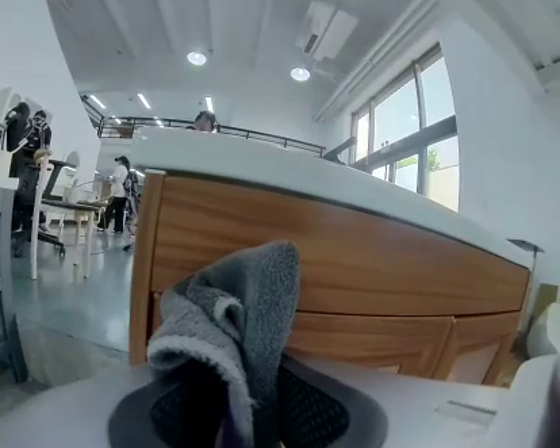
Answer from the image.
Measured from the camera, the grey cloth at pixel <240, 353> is 77 millimeters away.
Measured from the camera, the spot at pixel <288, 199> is 124 millimeters away.
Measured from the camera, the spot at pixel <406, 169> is 3912 millimeters away.
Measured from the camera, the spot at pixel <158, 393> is 48 millimeters away.
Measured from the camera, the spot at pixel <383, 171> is 4593 millimeters away.
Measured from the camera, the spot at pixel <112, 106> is 4376 millimeters away.
